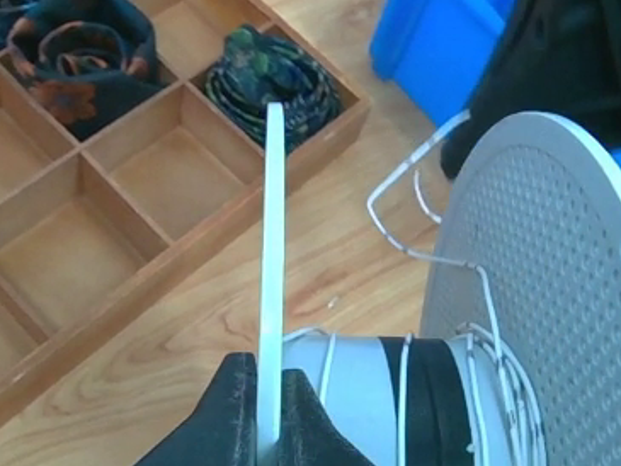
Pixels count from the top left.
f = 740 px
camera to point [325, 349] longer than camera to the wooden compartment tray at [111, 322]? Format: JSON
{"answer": false}
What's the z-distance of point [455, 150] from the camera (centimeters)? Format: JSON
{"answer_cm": 32.6}
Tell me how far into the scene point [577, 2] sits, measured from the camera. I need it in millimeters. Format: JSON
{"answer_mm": 267}
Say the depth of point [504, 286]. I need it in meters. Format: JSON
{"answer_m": 0.183}
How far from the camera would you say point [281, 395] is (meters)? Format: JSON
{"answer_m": 0.116}
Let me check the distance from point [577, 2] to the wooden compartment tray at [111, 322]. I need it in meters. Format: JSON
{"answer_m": 0.281}
